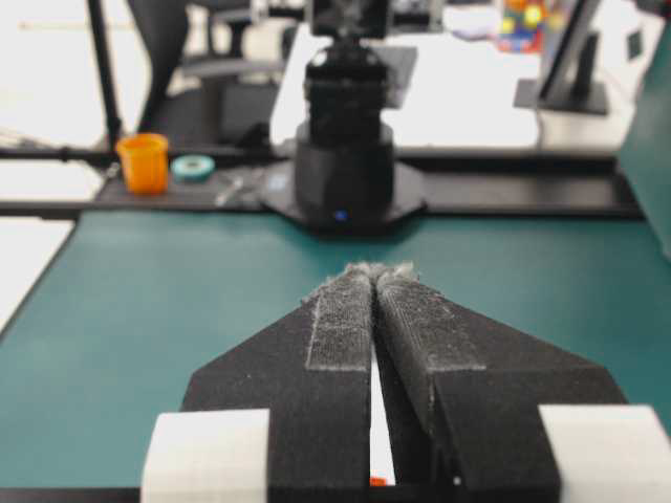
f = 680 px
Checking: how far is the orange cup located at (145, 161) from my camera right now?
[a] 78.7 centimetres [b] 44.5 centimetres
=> a
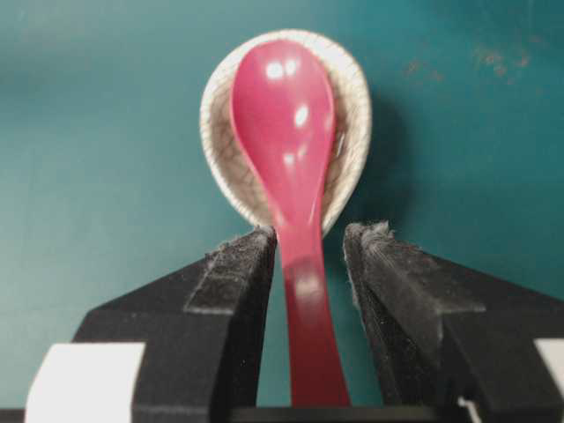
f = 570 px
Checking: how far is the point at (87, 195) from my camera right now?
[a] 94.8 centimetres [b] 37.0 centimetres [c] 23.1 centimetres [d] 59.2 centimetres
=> c
